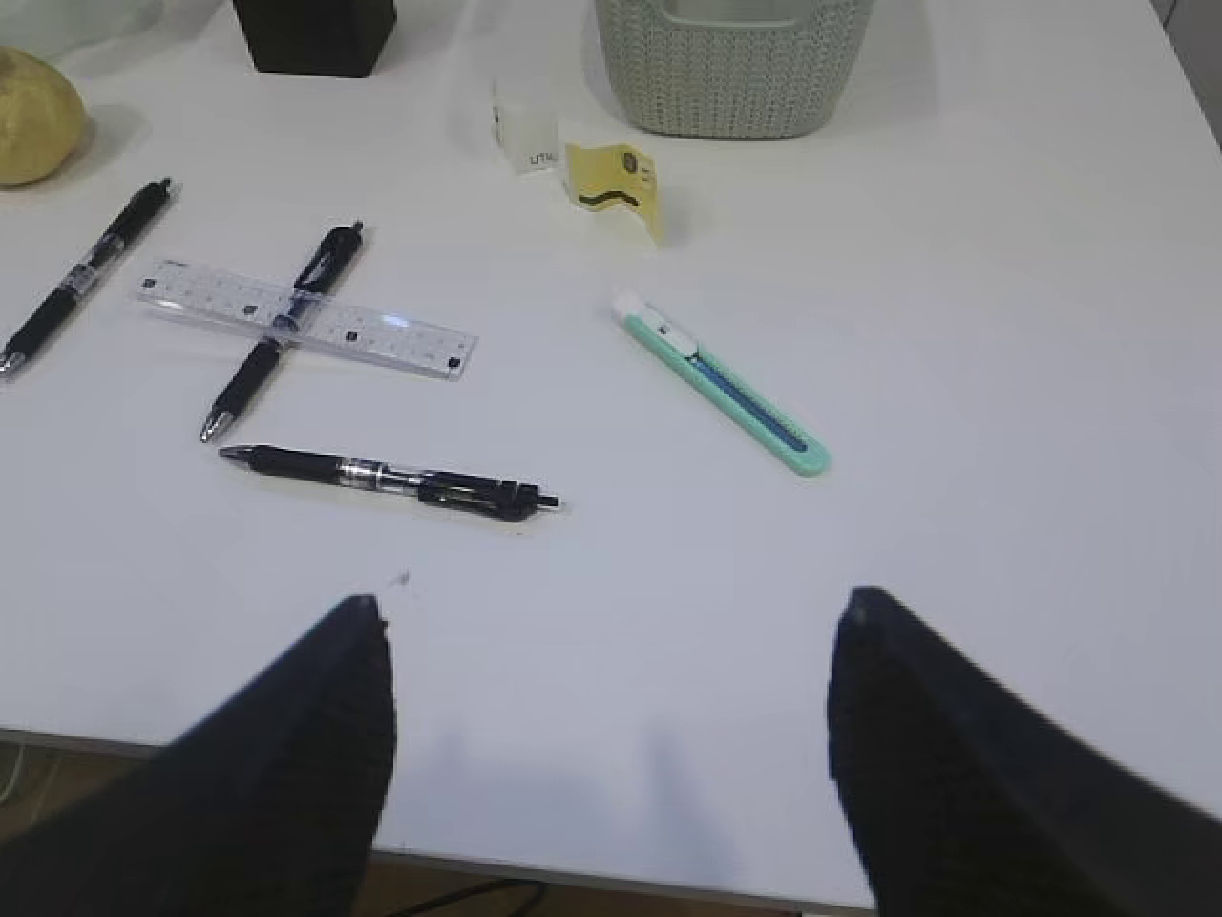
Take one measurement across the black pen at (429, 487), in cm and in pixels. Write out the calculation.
True span ≈ 14.6 cm
Edge pixels: (219, 453), (557, 509)
Span in the image = √((557 - 219)² + (509 - 453)²) = 343 px
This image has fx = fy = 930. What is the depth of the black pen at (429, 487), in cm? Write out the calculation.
Depth = focal length × true span / span in the image = 930 × 14.6 / 343 = 39.6 cm
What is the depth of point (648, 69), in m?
0.502
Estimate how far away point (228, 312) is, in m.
0.451
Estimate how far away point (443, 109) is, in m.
0.562
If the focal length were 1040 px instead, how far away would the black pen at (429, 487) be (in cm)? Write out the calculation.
Depth = focal length × true span / span in the image = 1040 × 14.6 / 343 = 44.3 cm
